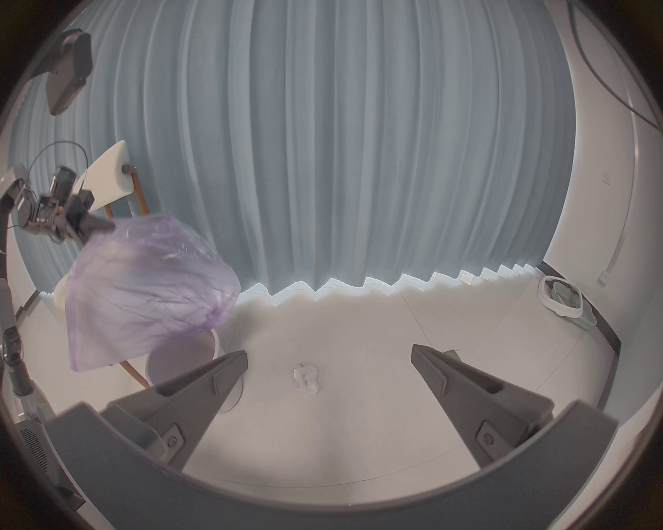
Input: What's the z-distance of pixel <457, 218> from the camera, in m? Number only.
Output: 0.727
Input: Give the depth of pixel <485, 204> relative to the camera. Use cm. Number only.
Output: 66.9
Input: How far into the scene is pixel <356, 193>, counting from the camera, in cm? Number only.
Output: 64.6
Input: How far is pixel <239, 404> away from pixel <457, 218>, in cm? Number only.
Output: 115.8
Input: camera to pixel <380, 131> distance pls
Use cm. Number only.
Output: 51.7
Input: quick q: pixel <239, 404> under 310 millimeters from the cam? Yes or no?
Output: No
